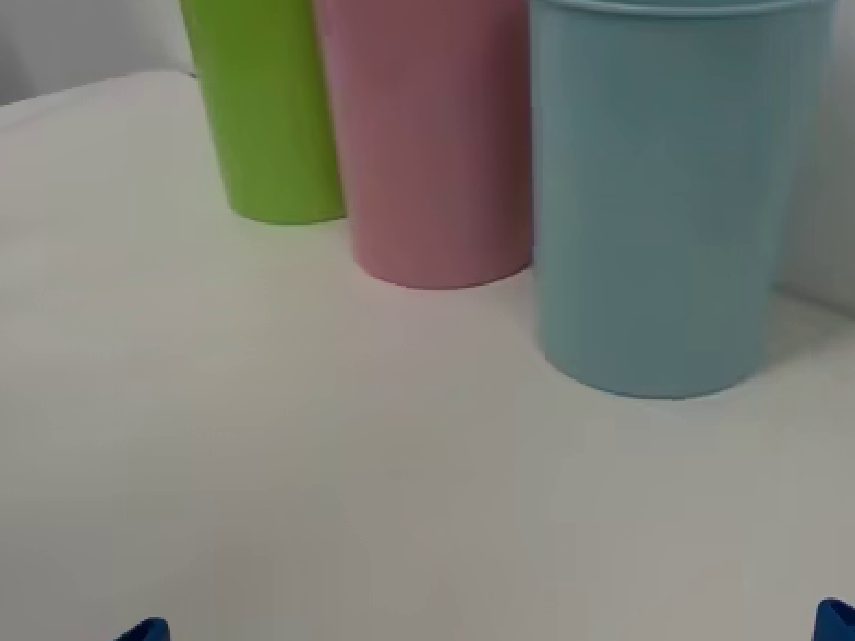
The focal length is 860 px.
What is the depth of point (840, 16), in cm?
50.6
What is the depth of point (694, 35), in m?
0.39
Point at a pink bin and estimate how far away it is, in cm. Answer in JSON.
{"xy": [426, 59], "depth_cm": 52.9}
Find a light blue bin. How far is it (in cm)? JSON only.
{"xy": [670, 131], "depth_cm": 41.7}
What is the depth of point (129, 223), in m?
0.73
